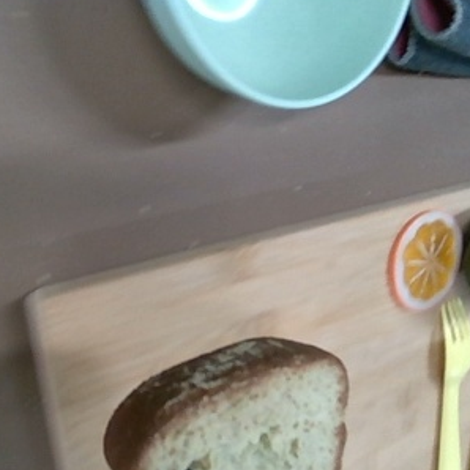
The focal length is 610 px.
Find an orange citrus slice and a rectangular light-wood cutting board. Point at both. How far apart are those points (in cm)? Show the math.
Orange citrus slice: pixel (425, 257), depth ≈ 34.7 cm
Rectangular light-wood cutting board: pixel (309, 283), depth ≈ 31.5 cm
Gap in the image plane ≈ 7.4 cm
Depth gap = 34.7 - 31.5 = 3.2 cm
Straight-line distance = √(gap in the image plane² + depth gap²) = √(7.4² + 3.2²) = 8.1 cm
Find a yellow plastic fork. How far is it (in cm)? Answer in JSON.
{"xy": [459, 344], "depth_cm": 37.2}
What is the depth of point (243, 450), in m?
0.165
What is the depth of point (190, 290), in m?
0.282
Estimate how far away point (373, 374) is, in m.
0.354
